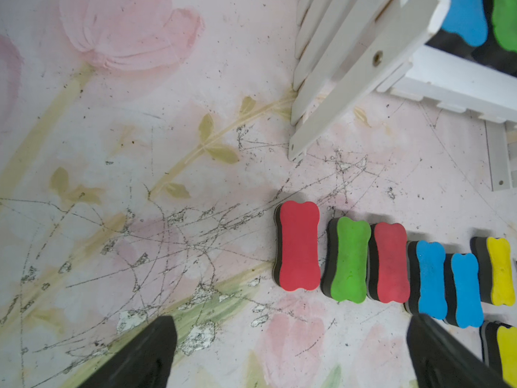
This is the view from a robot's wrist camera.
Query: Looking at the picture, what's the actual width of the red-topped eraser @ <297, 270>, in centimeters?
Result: 3.6 cm
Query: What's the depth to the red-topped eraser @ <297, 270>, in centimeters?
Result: 21.0 cm
